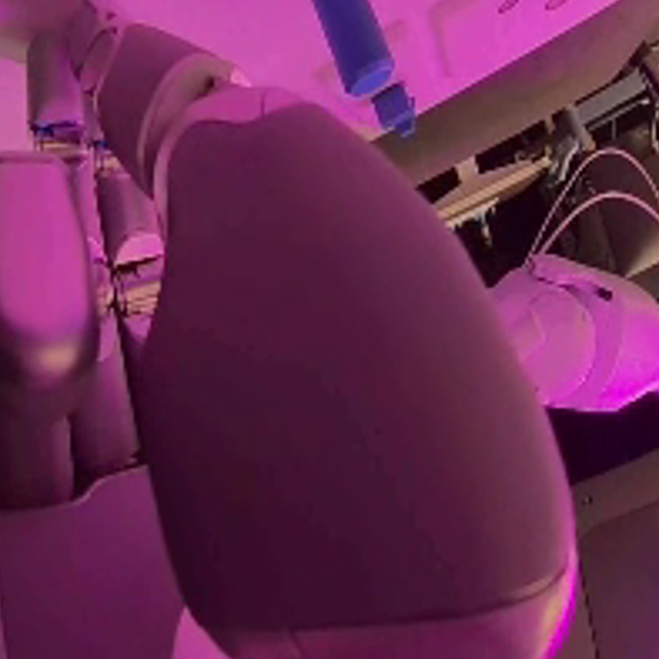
<question>camera distance: the spot at pixel 269,11 less than the spot at pixel 587,78? (Y/N)</question>
<answer>Y</answer>
<question>Tell me the distance from the viewpoint to the spot at pixel 279,51. Use millimeters.</question>
<answer>177 millimeters</answer>
<question>From where the camera stands, is the spot at pixel 383,65 or the spot at pixel 242,31 closer?</question>
<answer>the spot at pixel 383,65</answer>
<question>Give the 3D distance separating the spot at pixel 436,21 and the spot at pixel 383,65. Use millimeters.</question>
<answer>122 millimeters</answer>
<question>I'd like the distance from the camera to the spot at pixel 456,71. Use millimeters.</question>
<answer>285 millimeters</answer>
<question>From where this photo was taken, how far away is the spot at pixel 436,21? Use millimeters.</question>
<answer>210 millimeters</answer>
